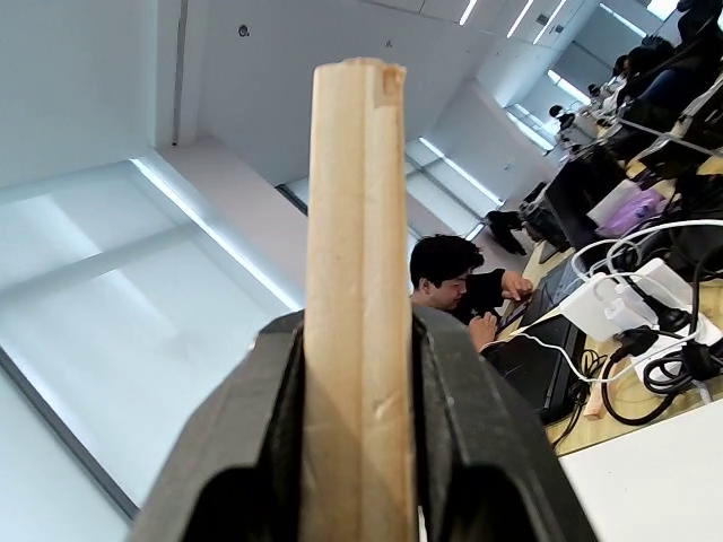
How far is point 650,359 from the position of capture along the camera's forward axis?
39.3 centimetres

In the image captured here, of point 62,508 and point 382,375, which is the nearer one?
point 382,375

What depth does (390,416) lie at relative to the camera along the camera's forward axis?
2.70 inches

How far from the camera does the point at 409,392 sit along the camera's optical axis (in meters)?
0.071

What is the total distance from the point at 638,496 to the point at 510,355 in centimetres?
48.4

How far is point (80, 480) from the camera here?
3.962ft

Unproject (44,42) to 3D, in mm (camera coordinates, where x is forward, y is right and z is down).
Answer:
(1196, -1140, -898)

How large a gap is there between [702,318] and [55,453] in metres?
1.775

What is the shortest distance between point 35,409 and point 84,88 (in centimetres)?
128.1

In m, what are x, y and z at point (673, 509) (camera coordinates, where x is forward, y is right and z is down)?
(0.269, 0.251, 0.175)

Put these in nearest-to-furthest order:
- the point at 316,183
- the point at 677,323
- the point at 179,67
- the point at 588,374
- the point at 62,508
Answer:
1. the point at 316,183
2. the point at 677,323
3. the point at 588,374
4. the point at 62,508
5. the point at 179,67

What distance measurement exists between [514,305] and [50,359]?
5.797 ft

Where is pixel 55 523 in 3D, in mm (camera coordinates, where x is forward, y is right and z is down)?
(1108, -1011, 768)

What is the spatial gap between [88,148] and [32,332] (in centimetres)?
85.9

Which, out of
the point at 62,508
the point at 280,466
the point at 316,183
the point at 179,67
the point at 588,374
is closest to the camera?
the point at 280,466

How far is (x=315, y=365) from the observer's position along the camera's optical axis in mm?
71

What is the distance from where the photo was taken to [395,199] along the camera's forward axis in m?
0.082

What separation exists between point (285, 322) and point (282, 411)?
2.7 centimetres

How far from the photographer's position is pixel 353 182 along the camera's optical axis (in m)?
0.082

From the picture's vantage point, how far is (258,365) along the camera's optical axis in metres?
0.067

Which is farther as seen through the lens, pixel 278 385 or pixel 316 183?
pixel 316 183

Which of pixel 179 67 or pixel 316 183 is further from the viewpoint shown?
pixel 179 67

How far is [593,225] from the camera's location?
80.7 cm
